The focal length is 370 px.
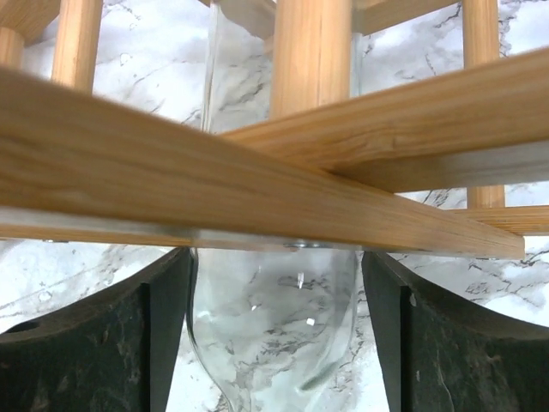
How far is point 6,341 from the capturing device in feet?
0.205

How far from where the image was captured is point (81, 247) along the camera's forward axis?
21.0cm

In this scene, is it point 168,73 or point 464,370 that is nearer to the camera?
point 464,370

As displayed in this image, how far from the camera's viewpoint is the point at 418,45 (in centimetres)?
23.4

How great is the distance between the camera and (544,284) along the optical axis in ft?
0.710

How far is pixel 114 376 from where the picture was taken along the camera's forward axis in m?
0.086

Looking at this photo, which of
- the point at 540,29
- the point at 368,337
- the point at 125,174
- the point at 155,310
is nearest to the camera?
the point at 125,174

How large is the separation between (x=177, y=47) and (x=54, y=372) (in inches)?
8.14

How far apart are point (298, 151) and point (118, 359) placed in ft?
0.211

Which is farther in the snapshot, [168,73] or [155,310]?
[168,73]

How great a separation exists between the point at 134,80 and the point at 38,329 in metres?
0.182

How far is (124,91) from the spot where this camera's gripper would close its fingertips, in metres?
0.145

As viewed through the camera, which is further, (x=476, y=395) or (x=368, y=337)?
(x=368, y=337)

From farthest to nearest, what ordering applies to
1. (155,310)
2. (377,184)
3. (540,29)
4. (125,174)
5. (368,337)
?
1. (540,29)
2. (368,337)
3. (155,310)
4. (377,184)
5. (125,174)

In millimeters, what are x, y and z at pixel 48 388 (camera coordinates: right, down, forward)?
(-38, 31, 64)

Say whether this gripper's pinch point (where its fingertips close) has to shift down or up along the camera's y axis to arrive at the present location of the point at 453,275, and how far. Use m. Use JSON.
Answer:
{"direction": "down", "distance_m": 0.021}

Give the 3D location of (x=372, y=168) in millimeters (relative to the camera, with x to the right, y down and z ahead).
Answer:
(16, -6, 62)

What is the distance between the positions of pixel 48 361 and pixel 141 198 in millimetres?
40

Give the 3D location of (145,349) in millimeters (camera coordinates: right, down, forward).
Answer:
(-35, 39, 103)

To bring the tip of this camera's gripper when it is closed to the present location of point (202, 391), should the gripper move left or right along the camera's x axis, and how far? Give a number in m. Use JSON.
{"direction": "left", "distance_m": 0.041}

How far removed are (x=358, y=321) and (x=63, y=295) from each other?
0.539 feet

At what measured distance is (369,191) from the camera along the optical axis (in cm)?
7.2

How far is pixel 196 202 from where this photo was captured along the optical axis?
0.049 m

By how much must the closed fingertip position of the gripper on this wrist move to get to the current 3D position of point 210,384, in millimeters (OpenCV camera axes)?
(-36, 77, 53)

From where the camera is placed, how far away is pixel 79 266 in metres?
0.209

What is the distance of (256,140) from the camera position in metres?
0.073

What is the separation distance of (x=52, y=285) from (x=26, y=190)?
0.659ft
